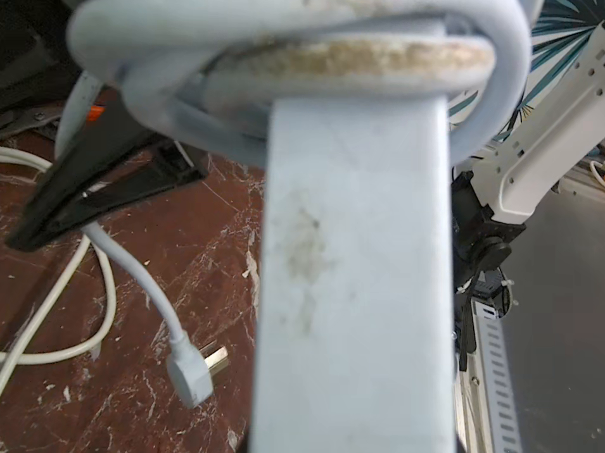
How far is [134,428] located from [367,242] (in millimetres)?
389

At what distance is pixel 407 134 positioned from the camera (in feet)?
0.206

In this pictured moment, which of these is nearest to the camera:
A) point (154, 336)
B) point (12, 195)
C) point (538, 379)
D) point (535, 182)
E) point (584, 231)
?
point (535, 182)

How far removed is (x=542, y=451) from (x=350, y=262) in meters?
0.535

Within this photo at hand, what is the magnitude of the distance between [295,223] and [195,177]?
15.2 cm

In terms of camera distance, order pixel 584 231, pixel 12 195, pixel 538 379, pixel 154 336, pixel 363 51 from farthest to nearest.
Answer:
1. pixel 584 231
2. pixel 538 379
3. pixel 12 195
4. pixel 154 336
5. pixel 363 51

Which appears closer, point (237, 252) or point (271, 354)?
point (271, 354)

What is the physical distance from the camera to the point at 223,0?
0.060 meters

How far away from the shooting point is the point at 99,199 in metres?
0.192

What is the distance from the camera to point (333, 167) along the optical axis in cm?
6.4

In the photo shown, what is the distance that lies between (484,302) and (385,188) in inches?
22.09

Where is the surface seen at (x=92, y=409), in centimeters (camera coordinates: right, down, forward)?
(-16.8, 13.6, 39.2)

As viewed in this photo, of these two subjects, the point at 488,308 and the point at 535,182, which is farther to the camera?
the point at 488,308

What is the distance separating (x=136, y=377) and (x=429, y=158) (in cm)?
40.7

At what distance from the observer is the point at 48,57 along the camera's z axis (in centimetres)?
20.8

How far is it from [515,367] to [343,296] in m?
0.548

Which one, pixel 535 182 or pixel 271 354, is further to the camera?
pixel 535 182

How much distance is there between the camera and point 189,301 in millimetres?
460

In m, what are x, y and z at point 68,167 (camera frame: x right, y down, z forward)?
(-0.086, -0.022, 0.167)

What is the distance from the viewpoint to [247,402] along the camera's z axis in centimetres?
42.2

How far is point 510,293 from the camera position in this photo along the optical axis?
583 millimetres

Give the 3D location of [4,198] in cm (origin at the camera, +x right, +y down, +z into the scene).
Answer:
(-29.7, -3.0, 46.4)

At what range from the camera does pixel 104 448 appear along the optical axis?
0.380 metres
